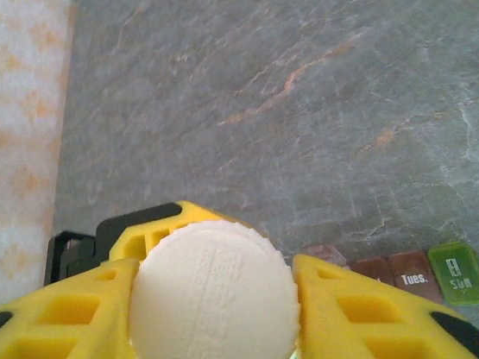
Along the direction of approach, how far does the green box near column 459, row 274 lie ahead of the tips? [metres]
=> About 0.105 m
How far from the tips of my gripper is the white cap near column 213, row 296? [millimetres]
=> About 16 mm
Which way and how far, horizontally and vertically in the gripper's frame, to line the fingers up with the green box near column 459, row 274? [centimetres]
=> 17.1 cm right; 11.1 cm down
